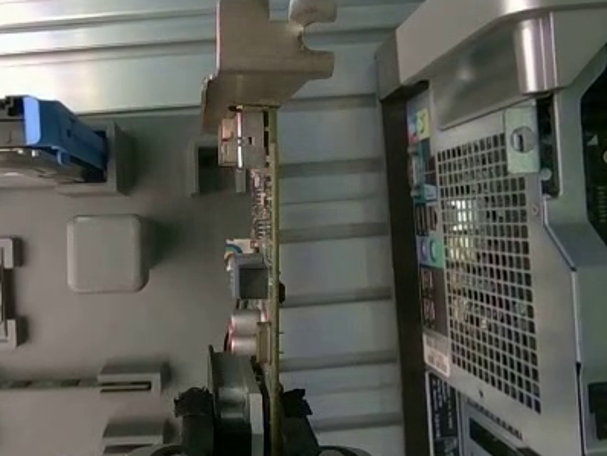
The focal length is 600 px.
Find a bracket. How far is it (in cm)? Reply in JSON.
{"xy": [261, 54], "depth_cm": 12.8}
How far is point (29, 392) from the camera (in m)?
0.342
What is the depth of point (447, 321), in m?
0.317
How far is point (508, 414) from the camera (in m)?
0.256
